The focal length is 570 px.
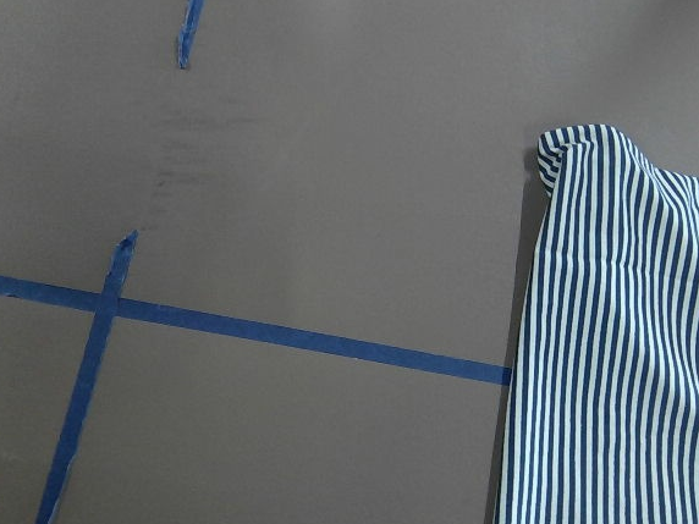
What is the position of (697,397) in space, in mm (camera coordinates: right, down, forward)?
(193, 75, 312)

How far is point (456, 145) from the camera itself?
0.34 metres

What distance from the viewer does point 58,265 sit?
0.981ft

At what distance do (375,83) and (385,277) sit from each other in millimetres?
122

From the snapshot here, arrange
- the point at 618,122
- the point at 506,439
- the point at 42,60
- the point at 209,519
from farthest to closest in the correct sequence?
1. the point at 618,122
2. the point at 42,60
3. the point at 506,439
4. the point at 209,519

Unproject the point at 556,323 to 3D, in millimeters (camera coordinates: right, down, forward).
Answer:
(117, 34, 319)

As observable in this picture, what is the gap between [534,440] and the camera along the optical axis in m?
0.30

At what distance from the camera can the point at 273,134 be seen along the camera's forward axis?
13.03 inches

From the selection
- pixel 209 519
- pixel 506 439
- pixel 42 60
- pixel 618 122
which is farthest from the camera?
pixel 618 122

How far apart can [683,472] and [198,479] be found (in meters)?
0.26

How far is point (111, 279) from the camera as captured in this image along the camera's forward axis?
0.30 meters

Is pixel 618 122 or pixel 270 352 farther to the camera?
pixel 618 122

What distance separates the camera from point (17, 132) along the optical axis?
1.031 feet

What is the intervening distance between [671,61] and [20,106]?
0.41m

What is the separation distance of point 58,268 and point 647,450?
0.33 metres

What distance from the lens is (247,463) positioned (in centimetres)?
28.5

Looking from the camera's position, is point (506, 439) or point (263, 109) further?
point (263, 109)

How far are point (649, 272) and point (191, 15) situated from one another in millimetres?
313

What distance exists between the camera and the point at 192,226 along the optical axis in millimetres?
312

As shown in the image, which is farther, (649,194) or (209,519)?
(649,194)

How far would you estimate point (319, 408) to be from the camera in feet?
0.97

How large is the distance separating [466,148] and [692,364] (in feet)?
0.59

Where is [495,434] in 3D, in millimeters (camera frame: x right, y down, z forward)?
(78, 92, 303)
